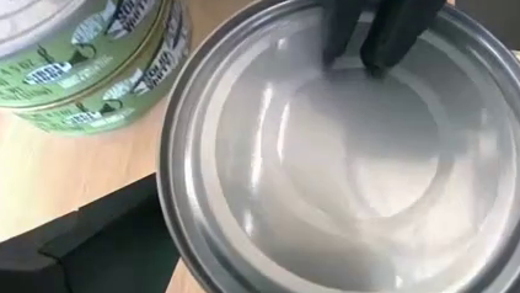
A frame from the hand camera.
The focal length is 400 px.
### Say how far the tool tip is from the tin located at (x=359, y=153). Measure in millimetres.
13 mm.

